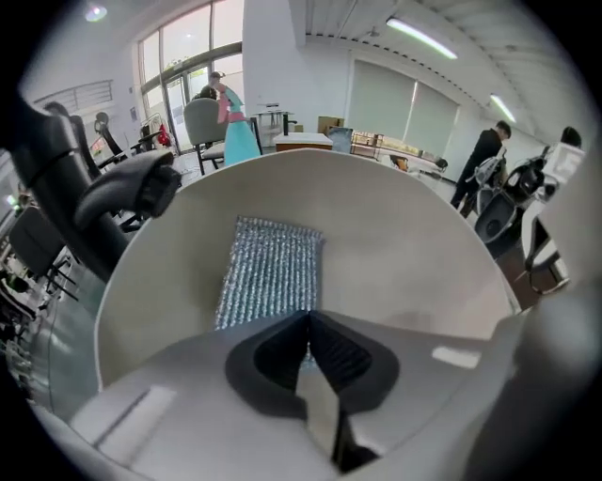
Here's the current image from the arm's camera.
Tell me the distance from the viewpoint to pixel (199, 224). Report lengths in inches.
Approximately 4.4 inches
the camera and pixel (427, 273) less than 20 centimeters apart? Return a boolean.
True
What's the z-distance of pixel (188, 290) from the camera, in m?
Approximately 0.103 meters
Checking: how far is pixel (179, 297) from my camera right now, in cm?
Approximately 9.4 centimeters
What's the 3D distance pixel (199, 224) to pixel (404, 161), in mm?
Approximately 4009 millimeters
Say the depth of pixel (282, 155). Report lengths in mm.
Approximately 123 millimeters
